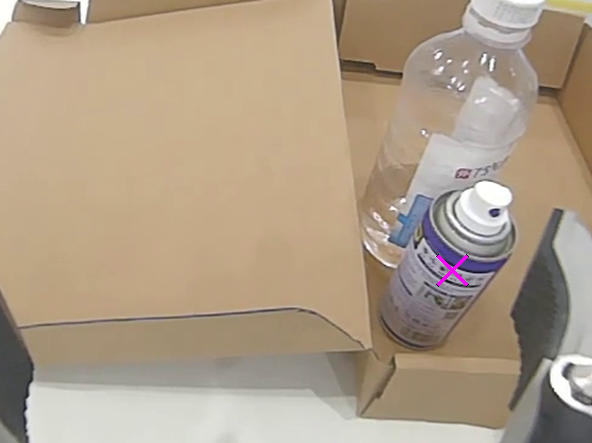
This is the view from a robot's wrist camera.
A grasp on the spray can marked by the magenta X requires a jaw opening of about 4 centimeters.
